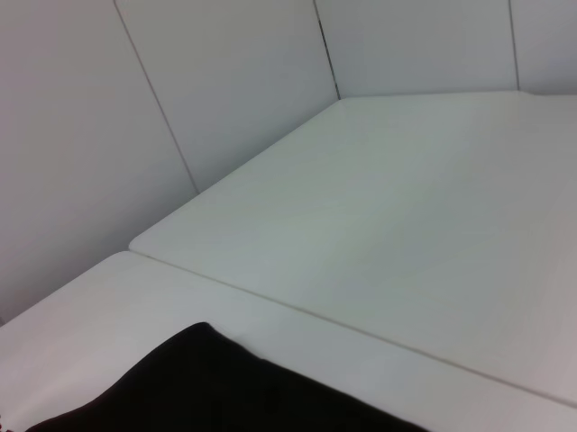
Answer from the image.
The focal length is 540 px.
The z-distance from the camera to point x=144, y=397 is 54.2 cm.
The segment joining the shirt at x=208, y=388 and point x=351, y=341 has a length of 14.4 cm.
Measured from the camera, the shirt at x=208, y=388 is 52.5 cm away.
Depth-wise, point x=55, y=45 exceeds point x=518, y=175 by 13.3 cm.
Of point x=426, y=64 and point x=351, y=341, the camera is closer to point x=351, y=341.
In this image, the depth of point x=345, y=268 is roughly 63.6 cm.
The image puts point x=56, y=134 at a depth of 85.6 cm.
